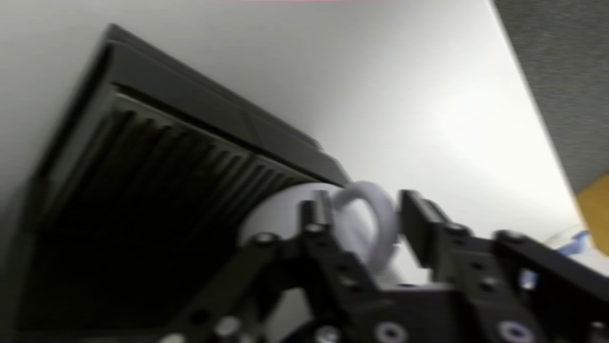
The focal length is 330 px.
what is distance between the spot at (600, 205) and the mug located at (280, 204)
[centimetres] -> That's roughly 429.7 cm.
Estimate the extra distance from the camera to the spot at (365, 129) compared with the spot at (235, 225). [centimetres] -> By about 10.0 cm.
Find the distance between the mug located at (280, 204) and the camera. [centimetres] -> Roughly 18.4 cm from the viewpoint.
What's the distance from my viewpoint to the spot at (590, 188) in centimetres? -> Its depth is about 338.4 cm.
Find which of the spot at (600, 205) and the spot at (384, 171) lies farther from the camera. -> Looks like the spot at (600, 205).
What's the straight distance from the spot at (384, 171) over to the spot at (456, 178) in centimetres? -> approx 12.8 cm
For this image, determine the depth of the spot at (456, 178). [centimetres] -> It's about 42.1 cm away.
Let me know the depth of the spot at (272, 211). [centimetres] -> 18.4 cm or so.
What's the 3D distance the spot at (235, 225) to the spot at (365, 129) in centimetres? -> I get 15.8 cm.
